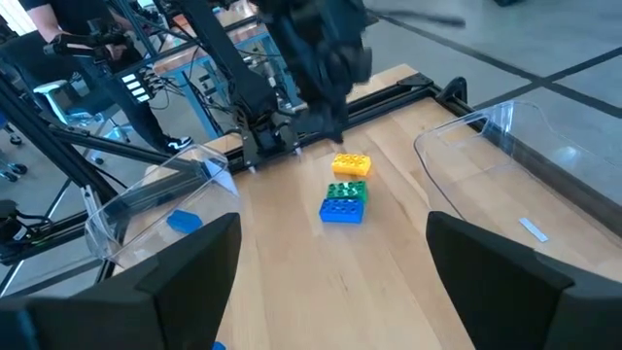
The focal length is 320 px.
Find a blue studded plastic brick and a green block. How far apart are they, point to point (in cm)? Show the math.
Blue studded plastic brick: at (340, 210), depth: about 49.2 cm
Green block: at (346, 190), depth: about 52.0 cm
Difference in the image plane: about 3.3 cm
Depth difference = 52.0 - 49.2 = 2.8 cm
Total distance = sqrt(difference in the image plane^2 + depth difference^2) = sqrt(3.3^2 + 2.8^2) = 4.3 cm
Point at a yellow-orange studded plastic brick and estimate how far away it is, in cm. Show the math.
Pixel: (353, 164)
Opposite edges: (333, 162), (369, 166)
Span in pixels = sqrt((369 - 333)^2 + (166 - 162)^2) = 36 px
True span: about 6.8 cm
Depth = focal length * true span / span in pixels = 320 * 6.8 / 36 = 60.4 cm
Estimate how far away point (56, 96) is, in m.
2.514
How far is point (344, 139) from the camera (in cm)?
66.7
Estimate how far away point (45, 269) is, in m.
2.030
